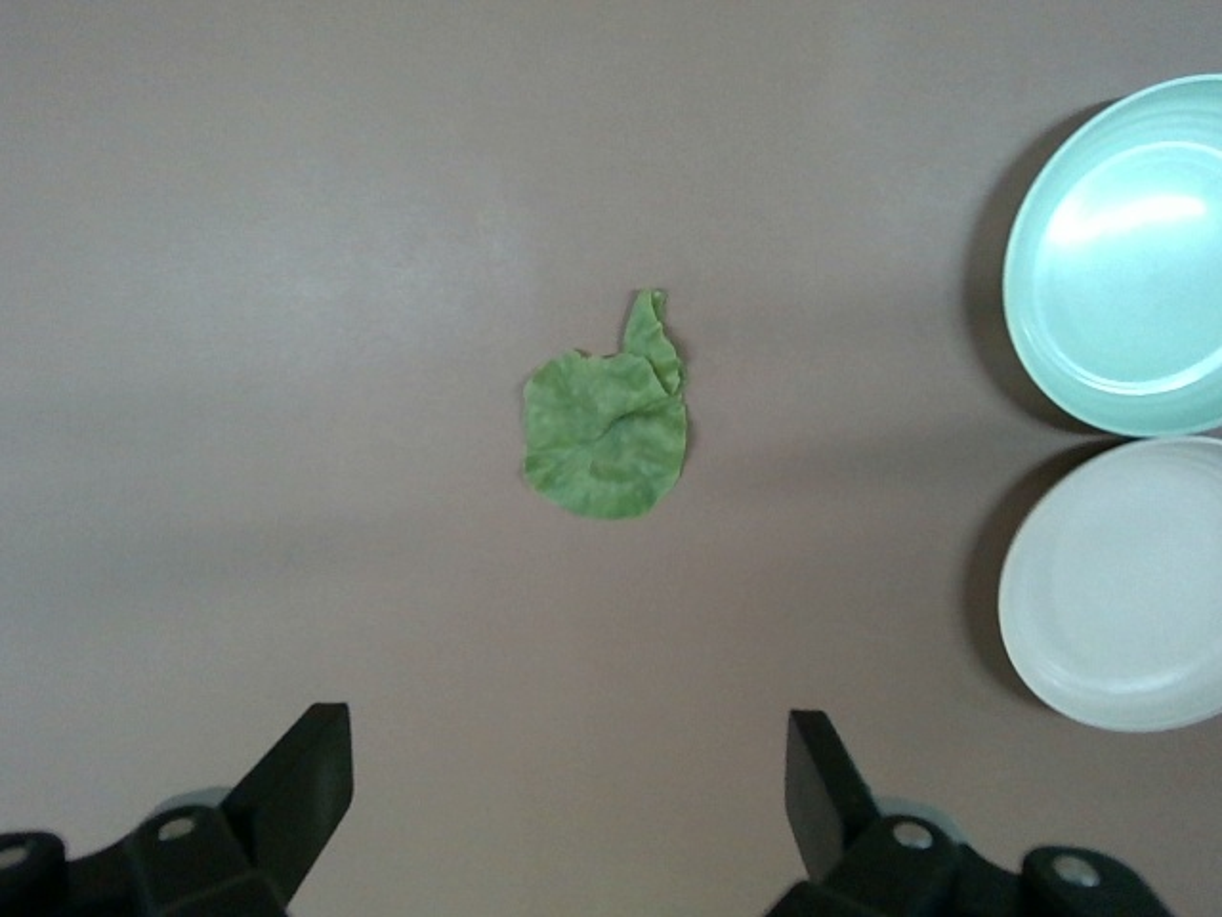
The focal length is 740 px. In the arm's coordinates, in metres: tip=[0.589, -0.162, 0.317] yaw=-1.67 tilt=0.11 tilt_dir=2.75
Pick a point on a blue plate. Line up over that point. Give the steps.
Blue plate: pixel (1114, 256)
Spot straight below the gripper: (617, 465)
Offset right in the image ≈ 0.298 m
Offset up in the image ≈ 0.124 m
Image right, in the arm's axes = (cos(yaw), sin(yaw)) = (cos(-1.67), sin(-1.67)) = (-0.099, -0.995)
Image up, in the arm's axes = (-sin(yaw), cos(yaw)) = (0.995, -0.099)
Move = offset right × image right + offset up × image up = 0.298 × (-0.099, -0.995) + 0.124 × (0.995, -0.099) = (0.094, -0.309) m
Target = tip + move = (0.589, -0.162) + (0.094, -0.309) = (0.683, -0.471) m
Length of the move = √(0.094² + (-0.309)²) = 0.323 m
Lined up before the move (within 0.02 m)? 0.323 ≥ 0.02, so no
